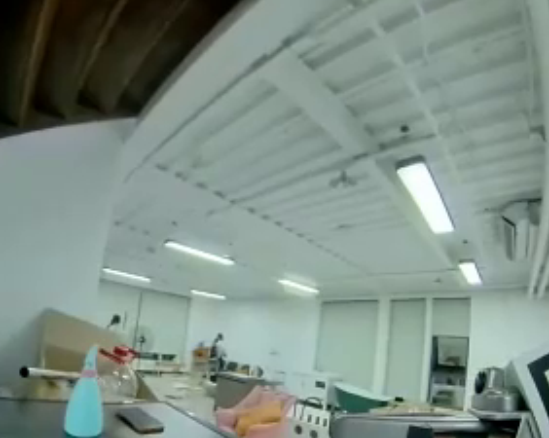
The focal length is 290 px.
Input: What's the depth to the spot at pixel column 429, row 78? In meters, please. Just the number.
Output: 1.727
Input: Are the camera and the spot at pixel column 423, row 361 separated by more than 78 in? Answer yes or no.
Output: Yes.
